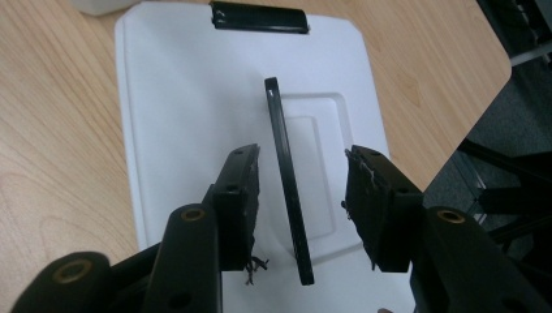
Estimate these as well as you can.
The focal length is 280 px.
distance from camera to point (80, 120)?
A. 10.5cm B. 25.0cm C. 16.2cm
C

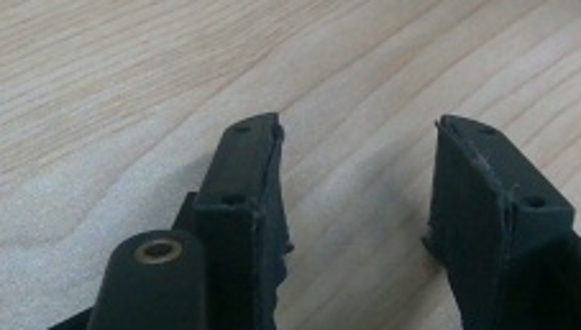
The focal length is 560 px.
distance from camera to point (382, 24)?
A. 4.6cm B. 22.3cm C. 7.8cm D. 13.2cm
D

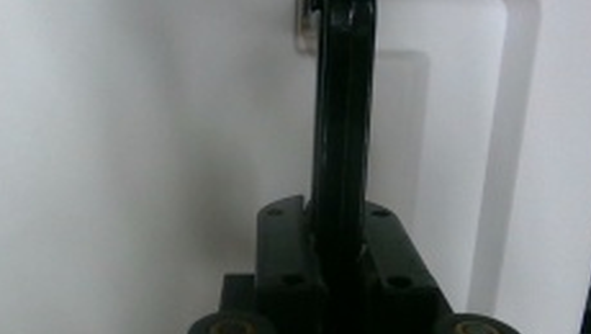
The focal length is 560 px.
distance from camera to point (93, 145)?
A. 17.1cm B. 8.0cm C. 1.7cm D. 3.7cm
A

